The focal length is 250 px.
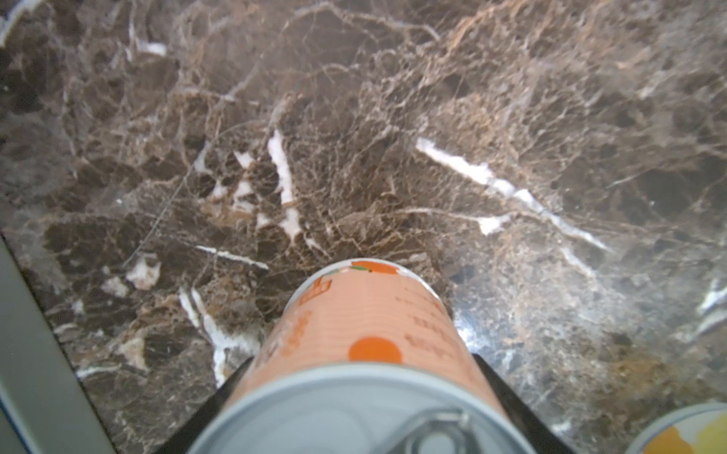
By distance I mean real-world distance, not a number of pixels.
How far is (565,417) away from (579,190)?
3.69 inches

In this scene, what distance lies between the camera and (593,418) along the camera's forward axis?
4.42 inches

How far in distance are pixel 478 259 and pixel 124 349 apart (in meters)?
0.159

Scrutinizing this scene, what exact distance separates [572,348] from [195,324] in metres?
0.162

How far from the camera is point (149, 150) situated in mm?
100

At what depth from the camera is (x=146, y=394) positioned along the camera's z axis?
0.383 ft

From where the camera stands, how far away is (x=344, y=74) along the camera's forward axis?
0.308 feet

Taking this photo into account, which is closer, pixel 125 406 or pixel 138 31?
pixel 138 31

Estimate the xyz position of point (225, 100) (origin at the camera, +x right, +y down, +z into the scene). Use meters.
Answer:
(-0.052, -0.045, 0.097)

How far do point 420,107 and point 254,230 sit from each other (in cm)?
7.9

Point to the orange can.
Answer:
[365,322]

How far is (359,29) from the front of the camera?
92mm

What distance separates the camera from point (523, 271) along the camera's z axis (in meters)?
0.103

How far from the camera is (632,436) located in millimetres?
113

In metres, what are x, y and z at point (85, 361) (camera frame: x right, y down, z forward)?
(-0.126, 0.058, 0.115)

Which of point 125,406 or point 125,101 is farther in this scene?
point 125,406

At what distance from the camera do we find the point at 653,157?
9.5 centimetres
